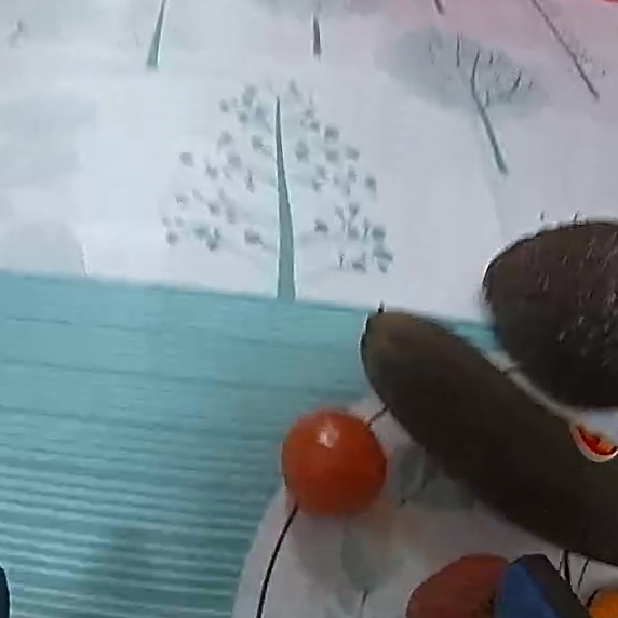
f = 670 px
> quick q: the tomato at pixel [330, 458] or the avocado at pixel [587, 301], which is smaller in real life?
The tomato
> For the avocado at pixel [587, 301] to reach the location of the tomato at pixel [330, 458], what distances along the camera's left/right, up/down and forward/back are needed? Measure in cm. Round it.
Left 8 cm, down 4 cm, back 1 cm
